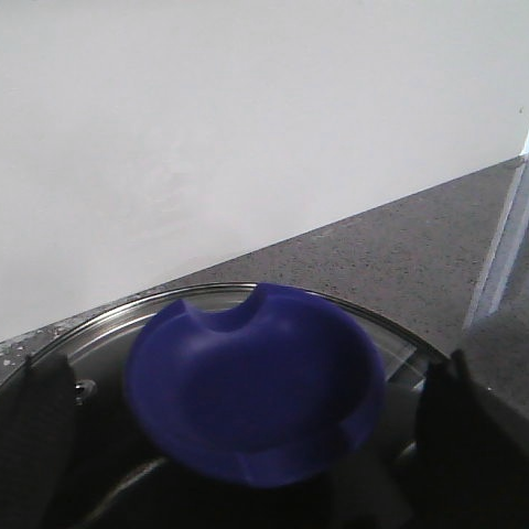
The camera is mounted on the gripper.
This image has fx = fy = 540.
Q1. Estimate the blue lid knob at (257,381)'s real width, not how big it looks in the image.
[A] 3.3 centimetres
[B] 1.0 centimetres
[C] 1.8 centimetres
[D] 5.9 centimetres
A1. D

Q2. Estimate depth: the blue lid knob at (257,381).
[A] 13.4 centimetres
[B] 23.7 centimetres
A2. A

